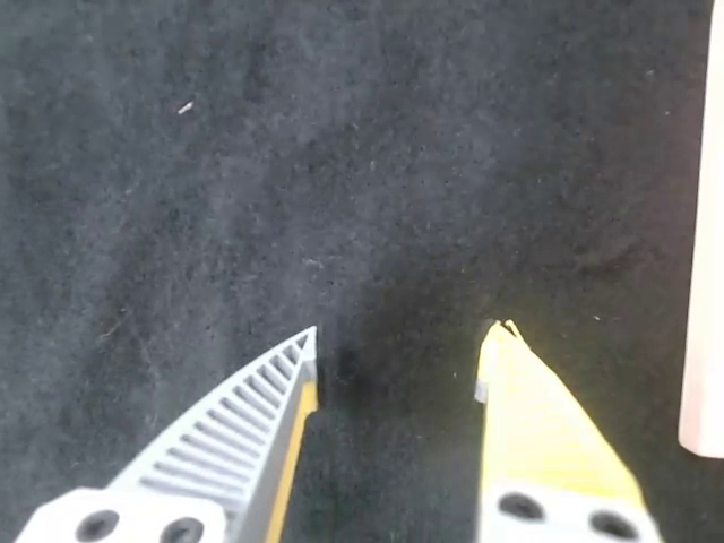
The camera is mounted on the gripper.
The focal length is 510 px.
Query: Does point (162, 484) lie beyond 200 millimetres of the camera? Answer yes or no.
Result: No.
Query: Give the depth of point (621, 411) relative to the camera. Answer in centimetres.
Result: ~13.4 centimetres.
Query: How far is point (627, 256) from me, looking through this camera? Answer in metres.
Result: ~0.132 metres.
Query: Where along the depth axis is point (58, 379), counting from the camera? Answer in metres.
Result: ~0.133 metres.
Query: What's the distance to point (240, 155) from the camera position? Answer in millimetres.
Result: ~131 millimetres.
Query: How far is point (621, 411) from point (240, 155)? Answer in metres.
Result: ~0.118 metres.
